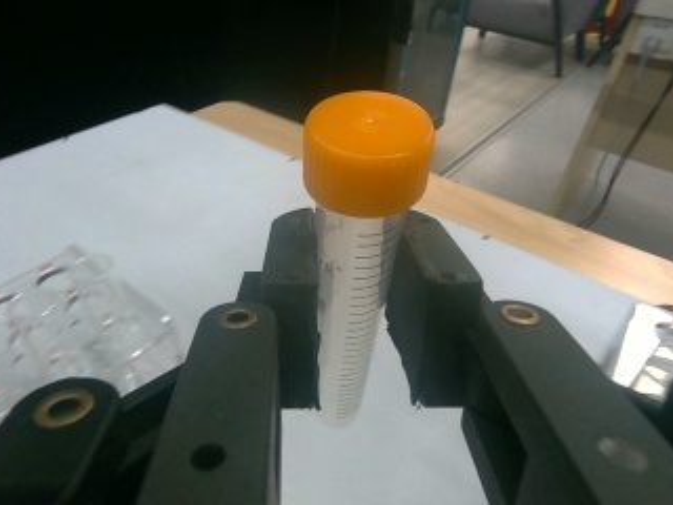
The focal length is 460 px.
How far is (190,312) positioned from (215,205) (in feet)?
0.402

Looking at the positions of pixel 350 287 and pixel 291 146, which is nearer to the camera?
pixel 350 287

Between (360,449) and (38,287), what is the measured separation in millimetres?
169

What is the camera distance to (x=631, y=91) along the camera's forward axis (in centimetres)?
122.5

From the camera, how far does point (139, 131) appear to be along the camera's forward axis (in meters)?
0.475

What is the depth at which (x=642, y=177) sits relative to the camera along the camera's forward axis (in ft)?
6.544

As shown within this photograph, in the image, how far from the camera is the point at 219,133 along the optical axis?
48.7 centimetres

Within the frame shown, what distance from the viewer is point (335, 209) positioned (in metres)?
0.067

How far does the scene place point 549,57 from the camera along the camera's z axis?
3362 millimetres

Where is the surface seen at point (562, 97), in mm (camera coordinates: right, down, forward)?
(1309, -898, 2691)

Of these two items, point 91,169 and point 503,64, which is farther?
point 503,64

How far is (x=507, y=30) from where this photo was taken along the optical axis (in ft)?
9.808

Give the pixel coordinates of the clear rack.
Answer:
(1, 337)

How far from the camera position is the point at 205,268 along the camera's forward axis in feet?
1.052

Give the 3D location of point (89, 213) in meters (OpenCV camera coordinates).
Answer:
(-0.199, -0.031, 0.360)

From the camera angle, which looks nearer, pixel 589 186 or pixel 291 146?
pixel 291 146

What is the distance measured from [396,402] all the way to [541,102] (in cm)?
279.3

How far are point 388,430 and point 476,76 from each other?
300.8 centimetres
